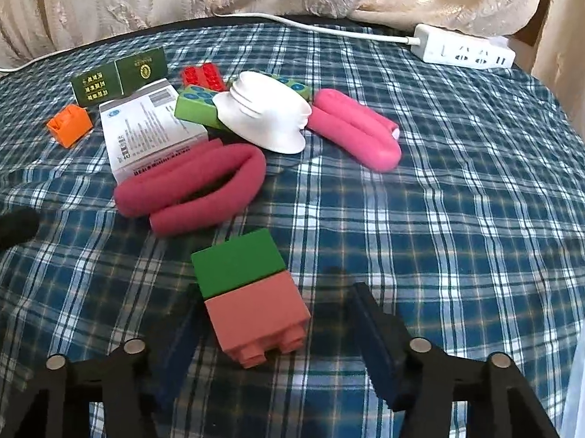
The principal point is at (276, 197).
- What is the position of the white power strip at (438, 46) expressed in the camera frame? Axes: x right, y down, z forward. Answer in meters.
= 0.190, -0.200, 0.267
